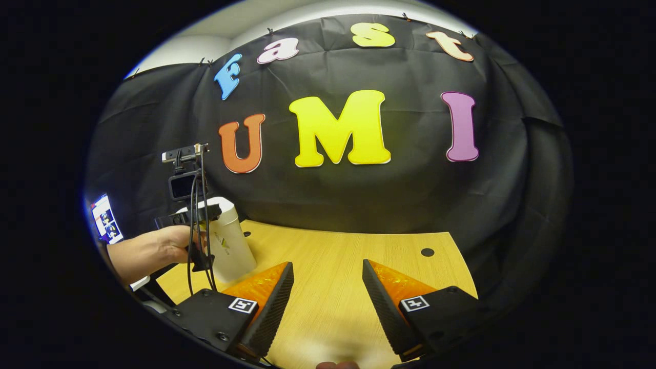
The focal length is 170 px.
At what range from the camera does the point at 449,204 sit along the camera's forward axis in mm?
534

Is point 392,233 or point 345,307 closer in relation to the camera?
point 345,307

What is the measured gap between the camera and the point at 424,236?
611 millimetres

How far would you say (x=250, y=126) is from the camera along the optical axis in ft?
2.04

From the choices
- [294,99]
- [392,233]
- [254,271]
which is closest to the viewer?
[254,271]

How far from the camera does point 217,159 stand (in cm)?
67.7

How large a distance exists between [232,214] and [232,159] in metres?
0.41

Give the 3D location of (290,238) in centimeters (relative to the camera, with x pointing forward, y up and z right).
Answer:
(69.9, -25.0, -17.3)

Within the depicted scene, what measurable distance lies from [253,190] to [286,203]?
0.597 feet

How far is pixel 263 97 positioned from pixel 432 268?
1.02 metres

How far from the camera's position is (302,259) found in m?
0.56

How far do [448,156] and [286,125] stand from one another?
24.53 inches

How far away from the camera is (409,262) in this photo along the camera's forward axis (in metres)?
0.48

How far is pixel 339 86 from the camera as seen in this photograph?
19.44 inches

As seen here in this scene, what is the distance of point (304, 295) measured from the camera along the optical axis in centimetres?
39.4

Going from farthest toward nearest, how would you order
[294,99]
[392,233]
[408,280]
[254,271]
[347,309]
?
[392,233] > [294,99] > [254,271] > [347,309] > [408,280]

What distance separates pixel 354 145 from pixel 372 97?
0.21 m

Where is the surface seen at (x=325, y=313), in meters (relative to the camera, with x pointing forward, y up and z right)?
(0.324, -0.380, -0.010)

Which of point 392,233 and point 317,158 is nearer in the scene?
point 317,158

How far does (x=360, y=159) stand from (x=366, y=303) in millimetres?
525

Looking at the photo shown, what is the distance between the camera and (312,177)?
2.056 feet

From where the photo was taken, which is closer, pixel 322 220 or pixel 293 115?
pixel 293 115

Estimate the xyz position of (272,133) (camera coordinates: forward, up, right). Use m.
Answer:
(0.609, 0.261, -0.230)
